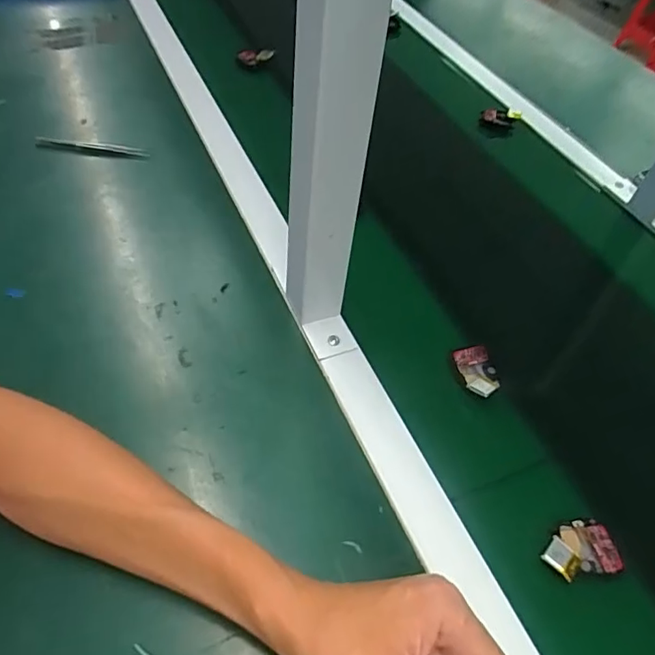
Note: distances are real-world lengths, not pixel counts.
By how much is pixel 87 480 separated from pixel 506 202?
624mm

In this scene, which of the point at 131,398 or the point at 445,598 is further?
the point at 131,398

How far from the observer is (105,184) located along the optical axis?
0.555 meters

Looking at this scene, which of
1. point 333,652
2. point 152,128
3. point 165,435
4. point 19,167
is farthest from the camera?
point 152,128

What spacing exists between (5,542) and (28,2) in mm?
896

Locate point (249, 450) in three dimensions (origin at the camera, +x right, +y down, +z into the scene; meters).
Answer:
(-0.059, 0.092, 0.391)

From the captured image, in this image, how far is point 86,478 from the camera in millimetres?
306

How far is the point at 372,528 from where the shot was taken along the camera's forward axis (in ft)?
1.185

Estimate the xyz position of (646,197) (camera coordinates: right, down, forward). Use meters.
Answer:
(0.367, -0.150, 0.600)

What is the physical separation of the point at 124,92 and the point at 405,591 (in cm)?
71.0

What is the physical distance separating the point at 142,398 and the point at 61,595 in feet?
0.464

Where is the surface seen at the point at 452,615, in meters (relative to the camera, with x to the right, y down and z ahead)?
(0.064, 0.146, 0.265)

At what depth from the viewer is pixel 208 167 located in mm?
589

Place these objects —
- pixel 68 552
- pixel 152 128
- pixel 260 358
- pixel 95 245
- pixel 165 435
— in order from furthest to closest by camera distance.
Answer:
pixel 152 128 → pixel 95 245 → pixel 260 358 → pixel 165 435 → pixel 68 552

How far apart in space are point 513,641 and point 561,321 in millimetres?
444

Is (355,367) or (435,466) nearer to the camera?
(435,466)

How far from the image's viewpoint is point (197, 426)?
400 mm

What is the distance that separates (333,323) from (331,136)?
6.87 inches

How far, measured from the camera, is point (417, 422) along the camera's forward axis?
1.399 ft

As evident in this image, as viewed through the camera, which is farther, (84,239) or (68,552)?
(84,239)

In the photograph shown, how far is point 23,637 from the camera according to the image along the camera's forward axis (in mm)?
300

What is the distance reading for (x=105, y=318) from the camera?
0.455 meters

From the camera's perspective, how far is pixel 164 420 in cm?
39.8
